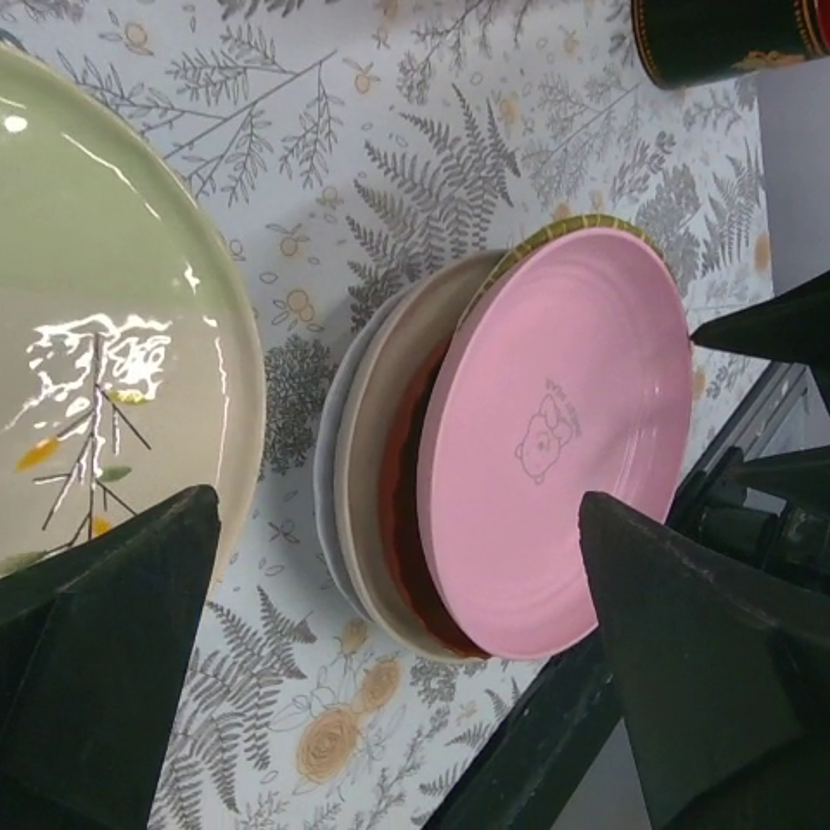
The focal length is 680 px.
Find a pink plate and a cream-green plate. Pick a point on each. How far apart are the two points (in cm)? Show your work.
Pink plate: at (564, 384), depth ≈ 32.2 cm
Cream-green plate: at (64, 362), depth ≈ 20.3 cm
Gap across the image ≈ 17.8 cm
Depth gap = 32.2 - 20.3 = 11.9 cm
Total distance = √(gap across the image² + depth gap²) = √(17.8² + 11.9²) = 21.4 cm
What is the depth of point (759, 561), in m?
0.575
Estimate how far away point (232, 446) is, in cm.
24.7
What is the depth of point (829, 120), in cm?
63.4
